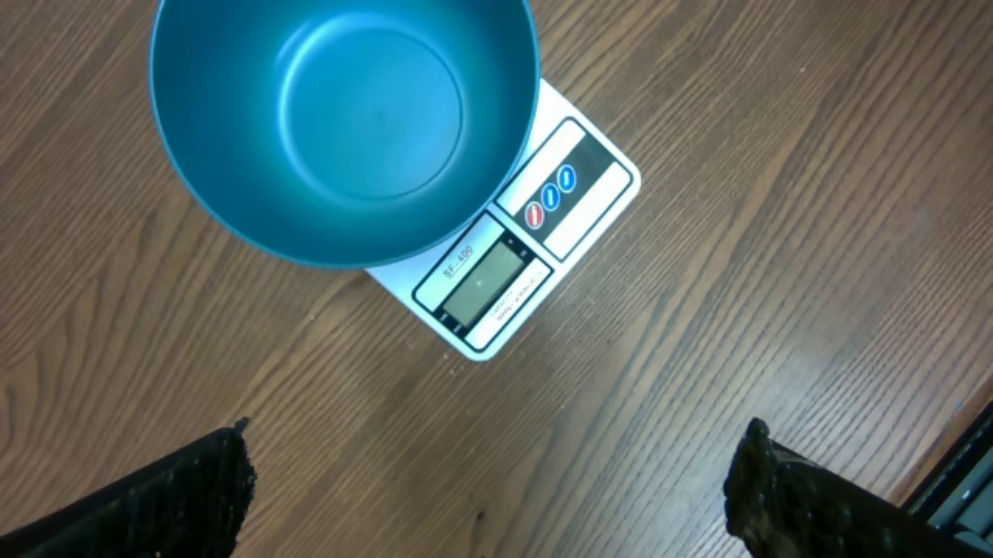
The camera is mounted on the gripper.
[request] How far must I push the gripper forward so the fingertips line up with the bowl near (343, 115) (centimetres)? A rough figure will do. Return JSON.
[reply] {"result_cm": 22}
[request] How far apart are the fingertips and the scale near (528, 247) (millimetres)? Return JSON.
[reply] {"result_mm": 211}
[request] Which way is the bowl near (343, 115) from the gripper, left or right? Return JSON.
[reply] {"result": "left"}
